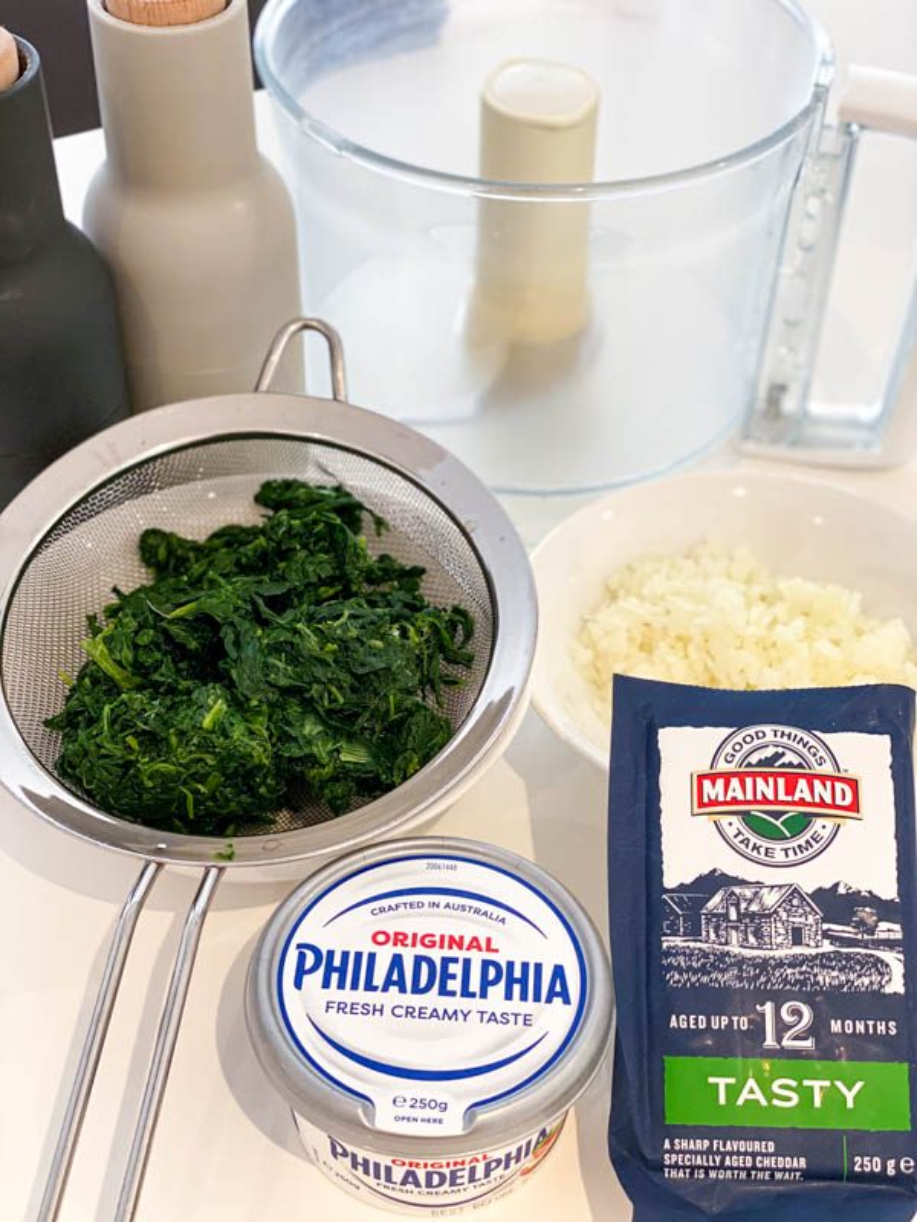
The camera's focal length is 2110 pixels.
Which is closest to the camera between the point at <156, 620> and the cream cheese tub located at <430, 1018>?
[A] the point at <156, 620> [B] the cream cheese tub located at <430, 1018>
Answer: [B] the cream cheese tub located at <430, 1018>
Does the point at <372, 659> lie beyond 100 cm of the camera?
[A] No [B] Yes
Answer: [A] No
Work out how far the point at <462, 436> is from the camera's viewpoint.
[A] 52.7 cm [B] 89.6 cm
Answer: [B] 89.6 cm
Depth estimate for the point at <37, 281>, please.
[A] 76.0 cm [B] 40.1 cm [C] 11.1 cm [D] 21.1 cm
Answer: [A] 76.0 cm
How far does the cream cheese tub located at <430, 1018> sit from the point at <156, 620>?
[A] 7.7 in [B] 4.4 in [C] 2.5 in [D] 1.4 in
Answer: [A] 7.7 in
